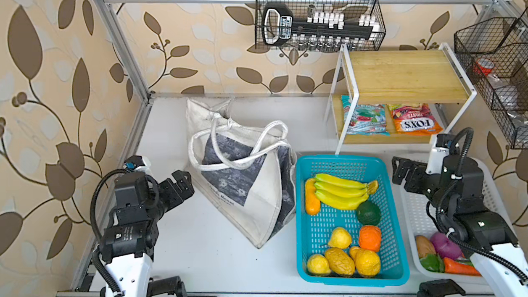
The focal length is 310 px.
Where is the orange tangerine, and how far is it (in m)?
(370, 237), 0.818 m
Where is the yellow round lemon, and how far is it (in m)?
(368, 261), 0.775 m
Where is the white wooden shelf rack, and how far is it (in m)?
(375, 76), 0.818 m
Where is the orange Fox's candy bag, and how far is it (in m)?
(410, 119), 0.911 m
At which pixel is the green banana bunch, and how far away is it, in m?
(334, 191), 0.916 m
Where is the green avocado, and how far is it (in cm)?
(368, 213), 85.4 cm
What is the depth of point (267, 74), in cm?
119.2
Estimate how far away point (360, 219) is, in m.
0.881
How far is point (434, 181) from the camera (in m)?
0.651
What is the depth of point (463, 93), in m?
0.777
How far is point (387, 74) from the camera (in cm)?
82.7
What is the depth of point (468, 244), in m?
0.504
